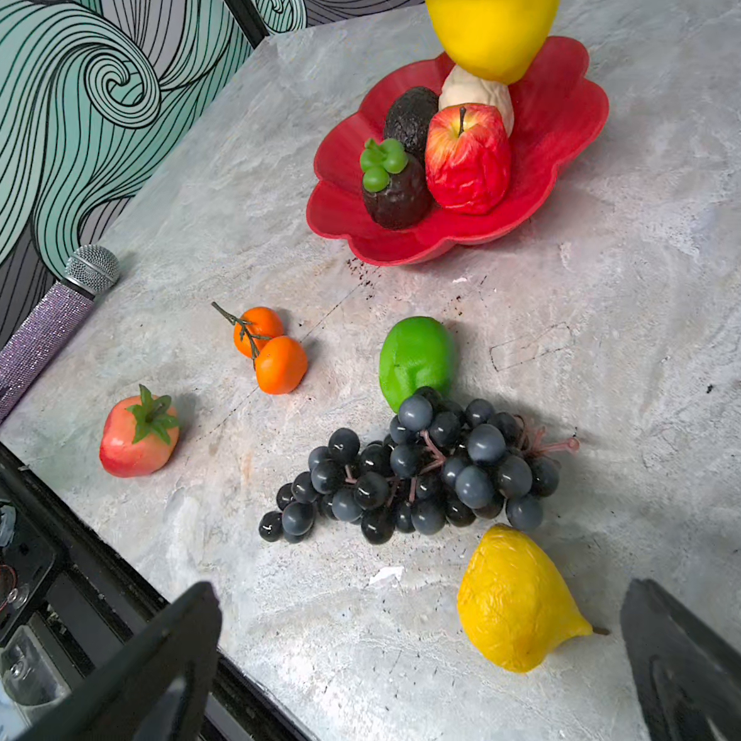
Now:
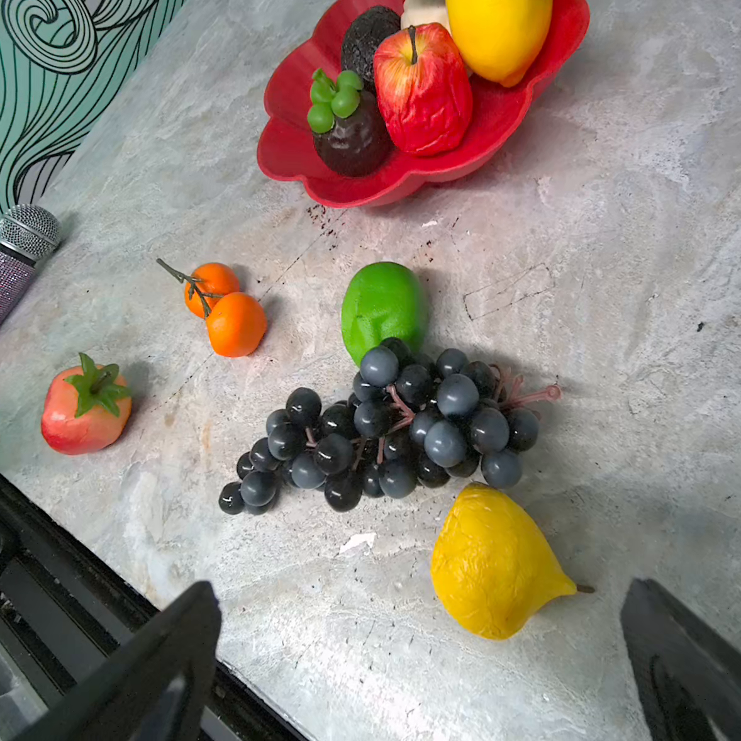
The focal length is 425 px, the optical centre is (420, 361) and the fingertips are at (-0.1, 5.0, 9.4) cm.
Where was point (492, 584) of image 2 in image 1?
[515, 619]
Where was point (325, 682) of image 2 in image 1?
[353, 707]
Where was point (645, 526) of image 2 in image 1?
[657, 574]
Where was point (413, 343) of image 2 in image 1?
[444, 391]
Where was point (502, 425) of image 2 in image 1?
[526, 472]
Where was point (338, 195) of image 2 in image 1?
[379, 253]
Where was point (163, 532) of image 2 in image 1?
[204, 555]
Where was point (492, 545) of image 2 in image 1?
[516, 582]
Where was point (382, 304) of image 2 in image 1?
[418, 355]
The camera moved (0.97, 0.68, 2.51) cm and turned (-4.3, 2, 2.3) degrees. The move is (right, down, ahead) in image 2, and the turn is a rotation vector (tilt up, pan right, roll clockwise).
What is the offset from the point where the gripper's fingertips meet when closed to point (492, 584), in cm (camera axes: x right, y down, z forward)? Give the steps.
Same point in image 1: (515, 619)
Lens distortion: small
Corrected for the turn = (515, 619) rotated by (4.3, -2, -2.3) degrees = (505, 572)
Shift in x = 505 − 492 = 13 px
Pixels from centre = 505 − 420 = 85 px
Depth = (focal length × move right − pixels from centre × move ahead) / shift = (425 × 0.97 − 85 × 2.51) / 13 = (412.25 − 213.35) / 13 = 198.9 / 13 = 15.3 cm
Right of the camera ≈ 2.6 cm
Down from the camera ≈ 7.5 cm
Offset = (right, down, depth) − fingertips = (2.6, 7.5, 15.3) − (-0.1, 5.0, 9.4) = (2.7, 2.5, 5.9) cm
Would the fingertips close on that exact spot? no
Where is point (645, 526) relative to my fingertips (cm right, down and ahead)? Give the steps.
Same point in image 1: (657, 574)
Lens distortion: small
Corrected for the turn = (657, 574) rotated by (4.3, -2, -2.3) degrees = (638, 523)
Shift in x = 638 − 645 = -7 px, too small to triangulate
Depth ≈ 19.1 cm
Right of the camera ≈ 10.1 cm
Down from the camera ≈ 7.0 cm
Offset = (right, down, depth) − fingertips = (10.1, 7.0, 19.1) − (-0.1, 5.0, 9.4) = (10.2, 2.0, 9.7) cm
Would the fingertips close on that exact spot? no
